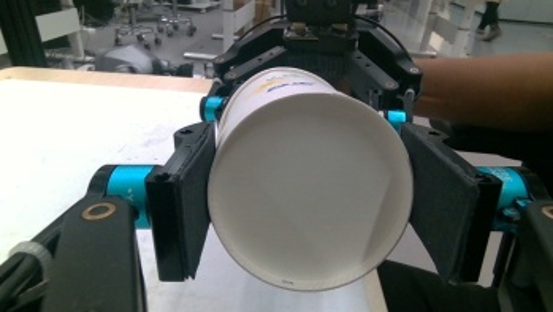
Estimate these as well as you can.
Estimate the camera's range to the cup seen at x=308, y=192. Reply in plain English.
That's 3.6 inches.
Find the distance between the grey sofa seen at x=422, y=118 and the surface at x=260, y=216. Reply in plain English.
I'd need a view that shows the grey sofa, and this one doesn't.
